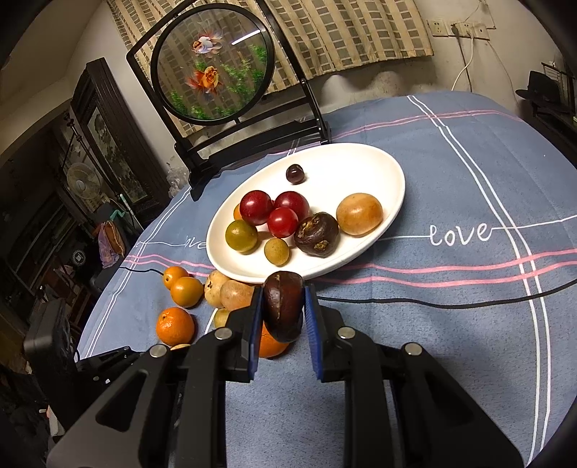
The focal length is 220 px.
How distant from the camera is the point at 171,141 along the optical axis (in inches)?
51.81

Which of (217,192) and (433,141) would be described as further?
(217,192)

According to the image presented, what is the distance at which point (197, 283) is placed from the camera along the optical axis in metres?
0.252

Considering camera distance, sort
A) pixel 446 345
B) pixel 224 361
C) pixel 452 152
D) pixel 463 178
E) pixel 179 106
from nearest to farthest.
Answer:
pixel 224 361, pixel 446 345, pixel 463 178, pixel 452 152, pixel 179 106

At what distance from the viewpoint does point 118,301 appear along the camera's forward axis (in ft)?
1.102

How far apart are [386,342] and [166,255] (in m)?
0.372

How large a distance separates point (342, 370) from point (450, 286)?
13.0 cm

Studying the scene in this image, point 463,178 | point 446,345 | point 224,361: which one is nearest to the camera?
point 224,361

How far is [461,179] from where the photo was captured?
0.193 m

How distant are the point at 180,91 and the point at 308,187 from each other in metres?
0.392

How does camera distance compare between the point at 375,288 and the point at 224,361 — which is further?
the point at 375,288

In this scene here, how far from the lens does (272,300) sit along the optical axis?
0.108 meters

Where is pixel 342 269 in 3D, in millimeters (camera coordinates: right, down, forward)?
(52, 32, 199)

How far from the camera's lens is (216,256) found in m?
0.248

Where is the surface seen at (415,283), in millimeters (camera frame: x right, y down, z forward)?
(104, 39, 153)

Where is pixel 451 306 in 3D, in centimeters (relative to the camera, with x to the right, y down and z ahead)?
(12.3, 5.3, 12.4)

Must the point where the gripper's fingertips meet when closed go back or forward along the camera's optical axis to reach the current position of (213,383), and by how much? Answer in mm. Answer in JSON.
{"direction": "back", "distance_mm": 76}

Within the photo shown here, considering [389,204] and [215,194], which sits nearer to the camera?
[389,204]

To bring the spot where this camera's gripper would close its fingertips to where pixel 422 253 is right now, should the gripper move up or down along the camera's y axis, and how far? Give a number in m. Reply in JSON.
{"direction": "up", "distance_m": 0.020}

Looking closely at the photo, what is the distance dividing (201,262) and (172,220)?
0.238m

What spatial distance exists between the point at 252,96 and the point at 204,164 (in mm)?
227

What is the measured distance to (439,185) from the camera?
206mm

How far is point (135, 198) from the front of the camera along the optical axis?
5.019 feet

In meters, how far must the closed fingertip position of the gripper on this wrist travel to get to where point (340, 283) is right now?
0.078

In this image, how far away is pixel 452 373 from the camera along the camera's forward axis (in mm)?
91

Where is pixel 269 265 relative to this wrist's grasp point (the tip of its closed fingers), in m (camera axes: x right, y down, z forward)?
(-0.019, -0.004, 0.106)

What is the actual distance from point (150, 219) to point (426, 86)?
82.03 inches
